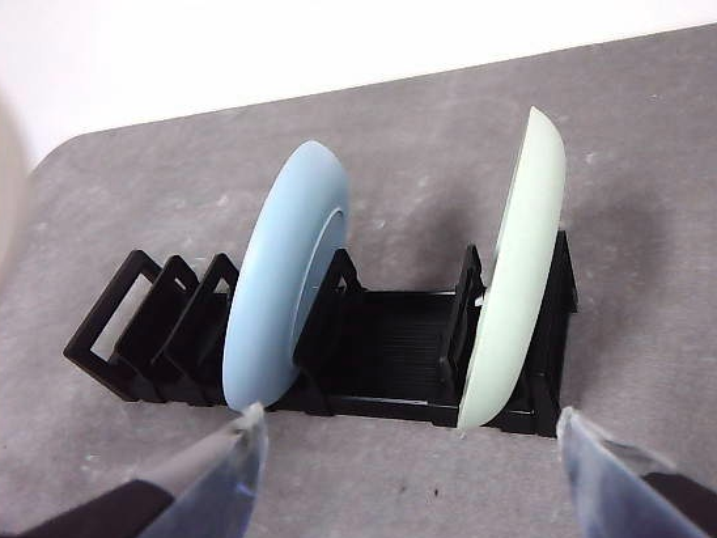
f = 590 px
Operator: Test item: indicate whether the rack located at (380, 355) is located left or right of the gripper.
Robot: Relative to the gripper, the rack located at (380, 355) is on the left.
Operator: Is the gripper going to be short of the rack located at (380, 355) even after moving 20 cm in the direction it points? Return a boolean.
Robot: True
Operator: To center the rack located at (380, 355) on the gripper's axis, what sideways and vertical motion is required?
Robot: To line the gripper up with the rack located at (380, 355) in its own frame, it should move 2.8 cm left and 13.6 cm down.
